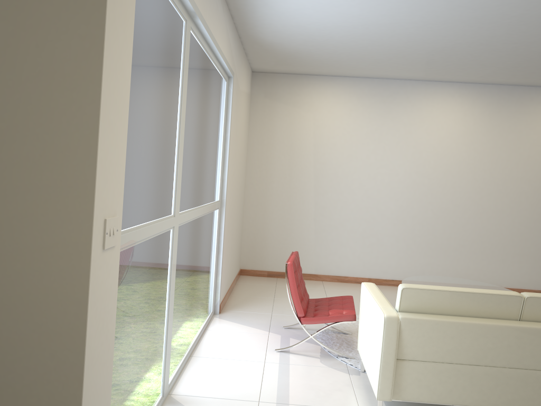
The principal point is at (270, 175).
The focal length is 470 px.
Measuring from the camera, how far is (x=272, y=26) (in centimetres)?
506

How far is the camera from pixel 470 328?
295 cm

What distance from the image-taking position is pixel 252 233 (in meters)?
7.32

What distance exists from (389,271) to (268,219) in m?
2.03

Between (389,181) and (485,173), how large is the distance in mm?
1462

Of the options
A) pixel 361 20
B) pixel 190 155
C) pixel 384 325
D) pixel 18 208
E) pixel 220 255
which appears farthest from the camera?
pixel 220 255

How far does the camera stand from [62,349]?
59.2 inches

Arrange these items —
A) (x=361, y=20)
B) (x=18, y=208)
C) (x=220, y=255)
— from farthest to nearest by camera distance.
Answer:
(x=220, y=255), (x=361, y=20), (x=18, y=208)

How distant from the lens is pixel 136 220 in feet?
7.90

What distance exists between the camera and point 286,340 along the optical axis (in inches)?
178

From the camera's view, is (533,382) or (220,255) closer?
(533,382)

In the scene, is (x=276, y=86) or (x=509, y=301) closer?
(x=509, y=301)

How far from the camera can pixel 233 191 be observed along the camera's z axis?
5833 millimetres

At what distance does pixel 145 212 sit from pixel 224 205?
8.80 ft

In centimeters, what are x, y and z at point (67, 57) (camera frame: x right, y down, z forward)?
(-65, -38, 151)

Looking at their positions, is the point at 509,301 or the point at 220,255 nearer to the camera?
the point at 509,301

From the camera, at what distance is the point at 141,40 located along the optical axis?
2.32m

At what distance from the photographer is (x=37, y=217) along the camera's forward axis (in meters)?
1.51

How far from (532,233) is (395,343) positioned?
523cm

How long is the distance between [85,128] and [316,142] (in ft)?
19.5

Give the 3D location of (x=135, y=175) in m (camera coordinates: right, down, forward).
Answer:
(-0.68, 0.00, 2.35)

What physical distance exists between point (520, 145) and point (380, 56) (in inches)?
113

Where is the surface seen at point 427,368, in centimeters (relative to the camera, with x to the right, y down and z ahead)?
(101, 125, 302)
